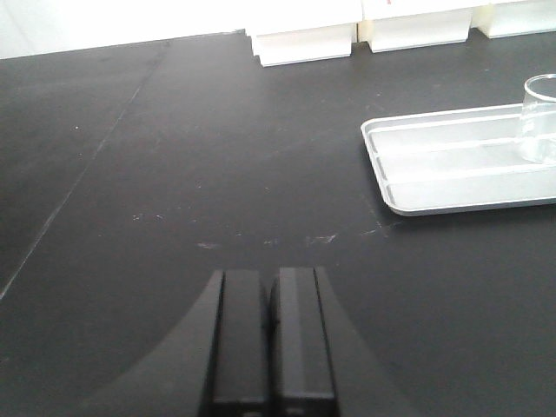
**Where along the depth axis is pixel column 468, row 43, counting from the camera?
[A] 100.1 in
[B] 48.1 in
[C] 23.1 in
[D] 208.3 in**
C

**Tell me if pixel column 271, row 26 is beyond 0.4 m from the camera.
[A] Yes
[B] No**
A

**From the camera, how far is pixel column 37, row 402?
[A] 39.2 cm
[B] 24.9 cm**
B

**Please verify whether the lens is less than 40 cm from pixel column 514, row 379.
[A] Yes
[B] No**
A

